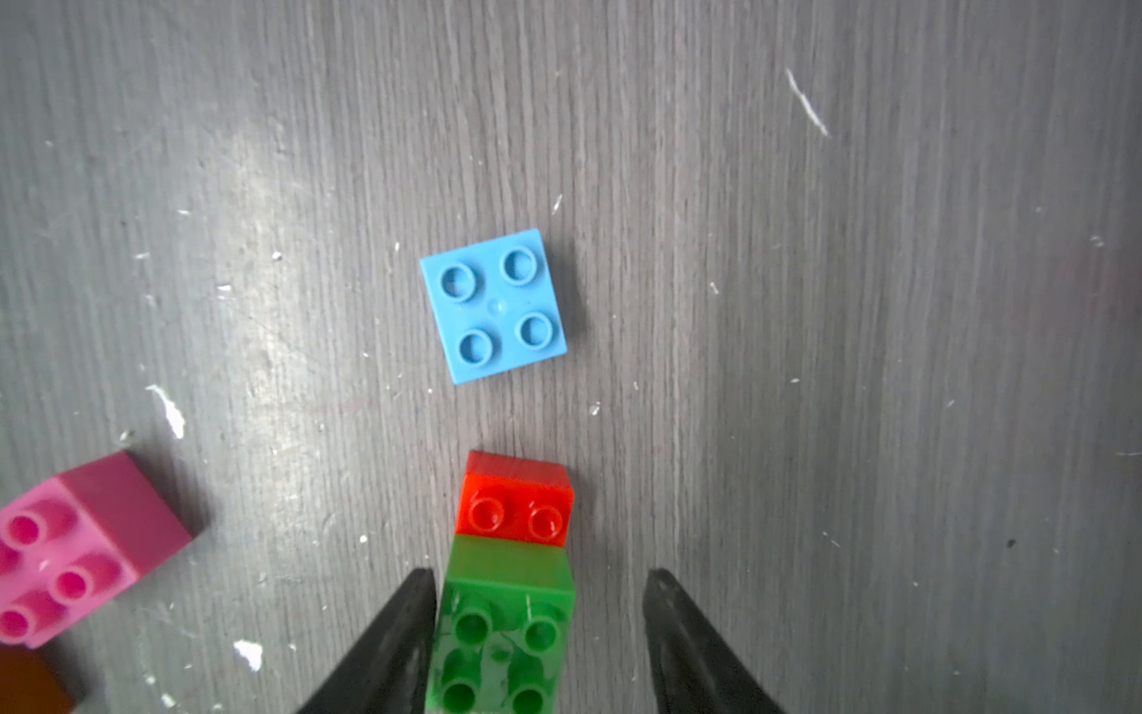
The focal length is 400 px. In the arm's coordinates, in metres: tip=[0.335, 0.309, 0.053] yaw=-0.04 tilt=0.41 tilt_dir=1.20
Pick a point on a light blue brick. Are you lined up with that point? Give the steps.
Light blue brick: pixel (492, 306)
Spot straight below the gripper: (557, 587)
Gap right in the image ~ -0.016 m
Gap up in the image ~ 0.062 m
Image right, in the arm's axes = (cos(yaw), sin(yaw)) = (cos(-0.04), sin(-0.04)) = (0.999, -0.040)
Image up, in the arm's axes = (-sin(yaw), cos(yaw)) = (0.040, 0.999)
Move = gap right * image right + gap up * image up = -0.016 * (0.999, -0.040) + 0.062 * (0.040, 0.999) = (-0.014, 0.063) m
Goal = tip + move = (0.335, 0.309) + (-0.014, 0.063) = (0.321, 0.372) m
Length of the move = sqrt((-0.014)**2 + 0.063**2) = 0.065 m
Lined up (within 0.02 m)? 0.065 >= 0.02, so no
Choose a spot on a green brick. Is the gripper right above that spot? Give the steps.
Green brick: pixel (503, 625)
Spot straight below the gripper: (557, 587)
Gap right in the image ~ -0.013 m
Gap up in the image ~ -0.006 m
Image right, in the arm's axes = (cos(yaw), sin(yaw)) = (cos(-0.04), sin(-0.04)) = (0.999, -0.040)
Image up, in the arm's axes = (-sin(yaw), cos(yaw)) = (0.040, 0.999)
Move = gap right * image right + gap up * image up = -0.013 * (0.999, -0.040) + (-0.006) * (0.040, 0.999) = (-0.013, -0.005) m
Goal = tip + move = (0.335, 0.309) + (-0.013, -0.005) = (0.322, 0.304) m
Length of the move = sqrt((-0.013)**2 + (-0.005)**2) = 0.014 m
Lined up (within 0.02 m)? 0.014 < 0.02, so yes
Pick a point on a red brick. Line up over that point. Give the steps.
Red brick: pixel (513, 507)
Spot straight below the gripper: (557, 587)
Gap right in the image ~ -0.011 m
Gap up in the image ~ 0.013 m
Image right, in the arm's axes = (cos(yaw), sin(yaw)) = (cos(-0.04), sin(-0.04)) = (0.999, -0.040)
Image up, in the arm's axes = (-sin(yaw), cos(yaw)) = (0.040, 0.999)
Move = gap right * image right + gap up * image up = -0.011 * (0.999, -0.040) + 0.013 * (0.040, 0.999) = (-0.010, 0.013) m
Goal = tip + move = (0.335, 0.309) + (-0.010, 0.013) = (0.325, 0.322) m
Length of the move = sqrt((-0.010)**2 + 0.013**2) = 0.016 m
Already lined up (within 0.02 m)? 0.016 < 0.02, so yes
